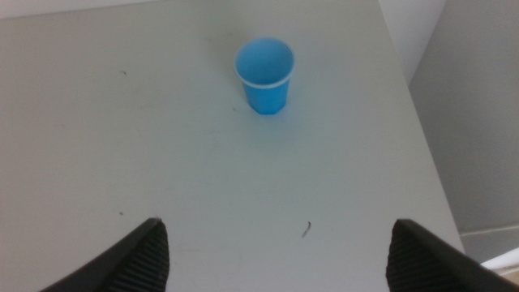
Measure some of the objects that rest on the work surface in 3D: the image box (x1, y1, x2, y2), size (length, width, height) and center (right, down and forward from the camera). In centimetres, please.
- blue plastic cup: [234, 37, 294, 114], [7.1, 6.5, 7.8], [0.6, -7.7, 44.8] cm

